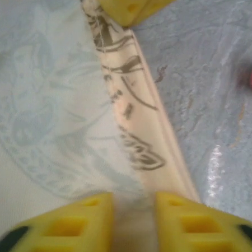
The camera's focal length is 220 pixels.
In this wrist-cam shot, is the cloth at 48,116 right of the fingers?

no

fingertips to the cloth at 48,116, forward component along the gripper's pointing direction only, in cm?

2.7

